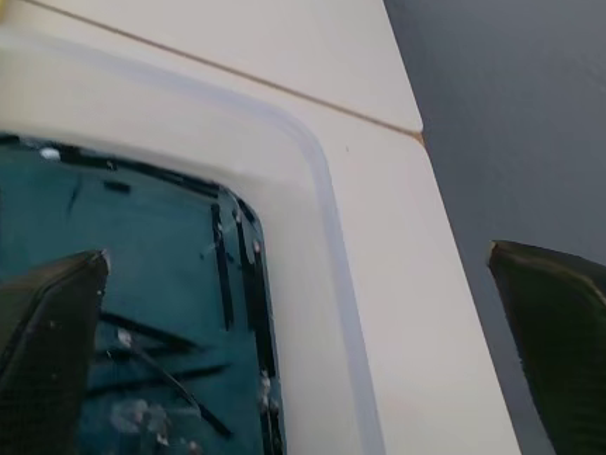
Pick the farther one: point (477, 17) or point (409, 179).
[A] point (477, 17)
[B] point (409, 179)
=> A
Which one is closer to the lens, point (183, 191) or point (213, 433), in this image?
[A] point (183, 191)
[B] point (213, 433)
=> B
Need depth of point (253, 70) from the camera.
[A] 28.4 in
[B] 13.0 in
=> B
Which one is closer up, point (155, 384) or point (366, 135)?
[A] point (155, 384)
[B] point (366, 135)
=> A
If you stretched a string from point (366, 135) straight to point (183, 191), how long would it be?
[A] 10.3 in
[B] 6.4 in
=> B
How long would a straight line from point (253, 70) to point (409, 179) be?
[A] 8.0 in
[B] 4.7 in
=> B
